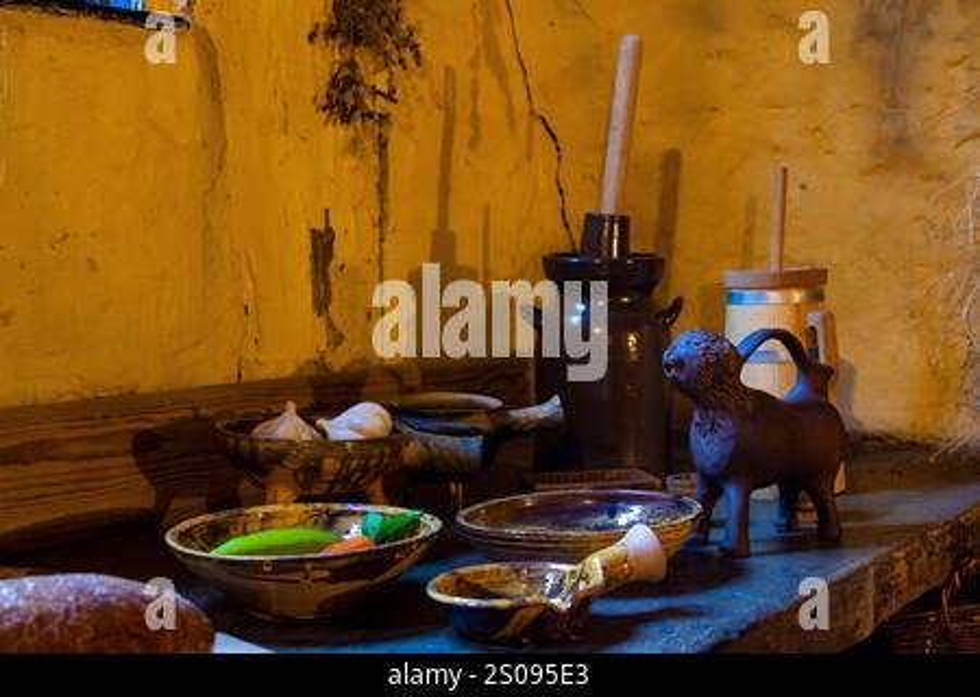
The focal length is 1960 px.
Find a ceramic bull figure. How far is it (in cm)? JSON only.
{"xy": [758, 434], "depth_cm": 203.9}
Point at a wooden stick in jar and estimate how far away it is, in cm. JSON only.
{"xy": [621, 123], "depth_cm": 242.4}
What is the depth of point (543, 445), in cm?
239.2
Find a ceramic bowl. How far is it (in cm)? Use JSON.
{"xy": [297, 571], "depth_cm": 174.2}
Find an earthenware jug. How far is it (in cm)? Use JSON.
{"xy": [632, 360], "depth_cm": 233.4}
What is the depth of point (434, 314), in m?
2.59
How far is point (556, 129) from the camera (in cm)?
283.5
